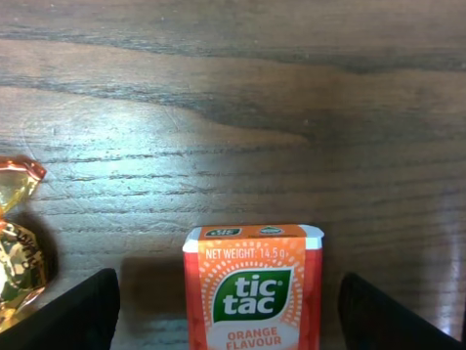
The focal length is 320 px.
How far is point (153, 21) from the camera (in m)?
0.097
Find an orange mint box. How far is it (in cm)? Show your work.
Pixel: (252, 263)
Opposite edges: (187, 287), (319, 287)
Size in the image = 319 − 187 = 132 px
Actual size ≈ 3.6 cm
Distance from the camera = focal length × actual size ÷ size in the image = 320 × 3.6 ÷ 132 = 8.7 cm
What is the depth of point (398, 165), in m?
0.101
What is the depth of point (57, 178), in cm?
10.0
